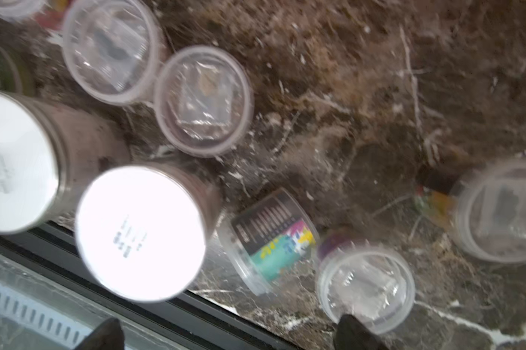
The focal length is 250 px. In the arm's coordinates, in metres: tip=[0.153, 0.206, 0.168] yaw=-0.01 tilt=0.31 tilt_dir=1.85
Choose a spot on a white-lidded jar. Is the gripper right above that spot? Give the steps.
White-lidded jar: pixel (17, 153)
Where the gripper would land: (243, 232)
Gap right in the picture: about -0.134 m
Gap up in the picture: about 0.059 m
Picture right, in the arm's axes = (cos(yaw), sin(yaw)) = (cos(-0.01), sin(-0.01)) = (1.000, -0.010)
Picture up, in the arm's axes = (-sin(yaw), cos(yaw)) = (0.010, 1.000)
Move = gap right * picture right + gap up * picture up = -0.134 * (1.000, -0.010) + 0.059 * (0.010, 1.000) = (-0.133, 0.060) m
Goal = tip + move = (0.153, 0.206) + (-0.133, 0.060) = (0.020, 0.266) m
Length of the move = sqrt((-0.133)^2 + 0.060^2) = 0.146 m
Lined up (within 0.02 m)? 0.146 >= 0.02, so no
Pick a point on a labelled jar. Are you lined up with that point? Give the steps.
Labelled jar: pixel (269, 237)
Where the gripper would land: (243, 232)
Gap right in the picture: about 0.021 m
Gap up in the picture: about -0.002 m
Picture right, in the arm's axes = (cos(yaw), sin(yaw)) = (cos(-0.01), sin(-0.01)) = (1.000, -0.010)
Picture up, in the arm's axes = (-sin(yaw), cos(yaw)) = (0.010, 1.000)
Move = gap right * picture right + gap up * picture up = 0.021 * (1.000, -0.010) + (-0.002) * (0.010, 1.000) = (0.021, -0.002) m
Goal = tip + move = (0.153, 0.206) + (0.021, -0.002) = (0.174, 0.204) m
Length of the move = sqrt(0.021^2 + (-0.002)^2) = 0.021 m
Lined up (within 0.02 m)? 0.021 >= 0.02, so no
